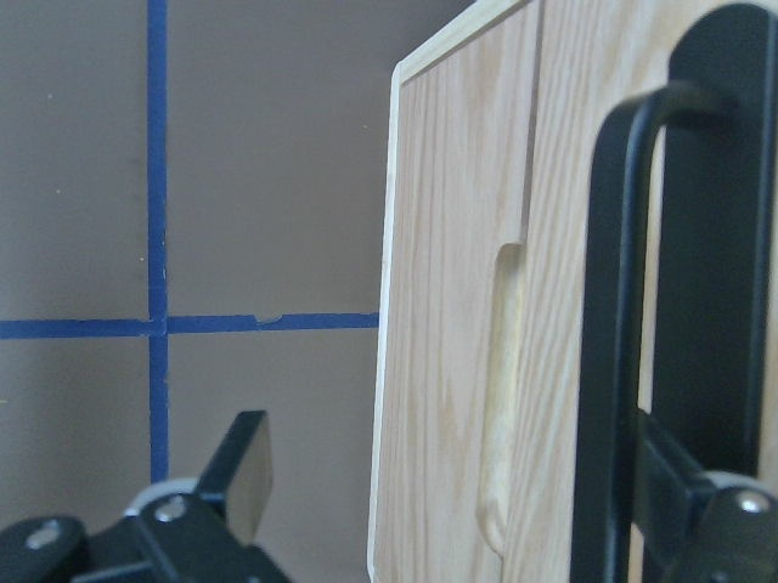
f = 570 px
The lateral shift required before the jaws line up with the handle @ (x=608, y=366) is 3.6 centimetres to the right.
